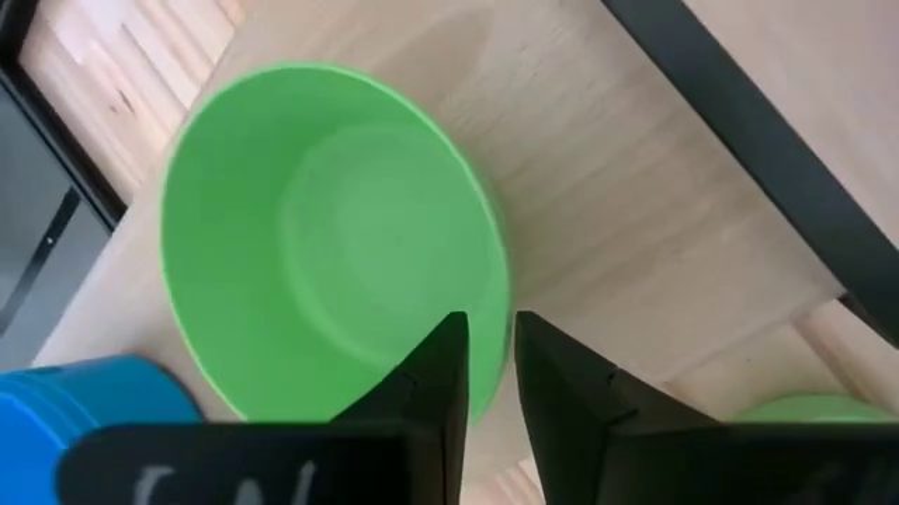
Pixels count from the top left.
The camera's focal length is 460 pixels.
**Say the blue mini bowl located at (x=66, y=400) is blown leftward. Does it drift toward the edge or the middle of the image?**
the edge

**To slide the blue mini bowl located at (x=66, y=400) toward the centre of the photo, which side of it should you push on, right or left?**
left

